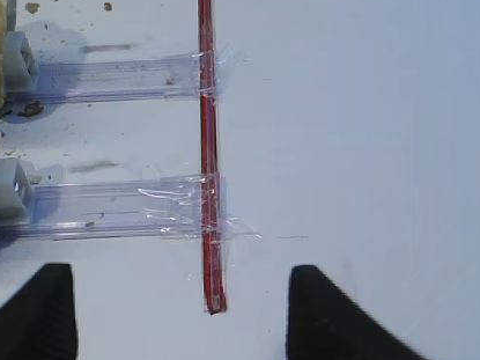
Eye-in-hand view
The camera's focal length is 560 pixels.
1. How much more forward travel do the fingers need to be level with the thin red strip @ (206, 98) (centimeters)? Leave out the unit.
27.9
2. Does aligning the hand with the thin red strip @ (206, 98) involve moving right? Return a boolean.
True
